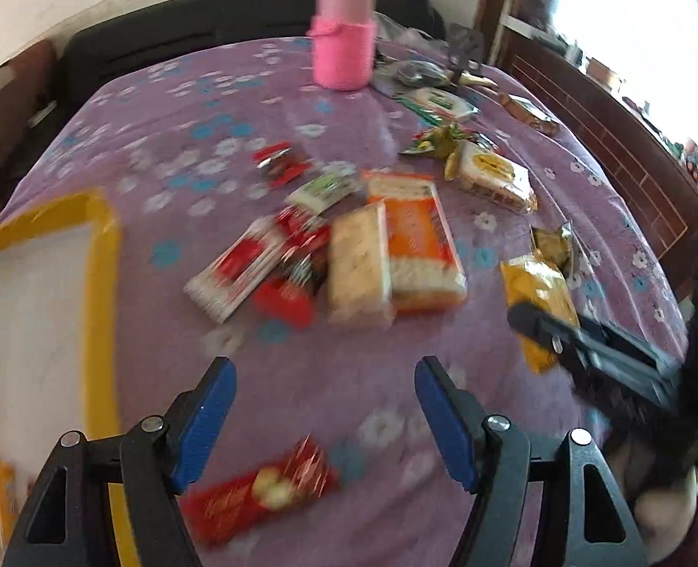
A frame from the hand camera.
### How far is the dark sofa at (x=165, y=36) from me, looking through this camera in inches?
32.7

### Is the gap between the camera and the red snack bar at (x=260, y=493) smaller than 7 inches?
Yep

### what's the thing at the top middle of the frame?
a pink cylindrical container

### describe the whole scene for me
A table with a purple floral cloth is covered in scattered wrapped snacks, with a pink cylindrical container near the back and a yellow-rimmed tray or box on the left. Two gripper jaws with blue pads reach in from the bottom. Another black gripper on the right is by a yellow packet.

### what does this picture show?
Grippers over a table of packaged snacks on a purple flowered cloth.

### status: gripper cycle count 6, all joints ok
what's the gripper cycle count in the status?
The gripper cycle count is 6.

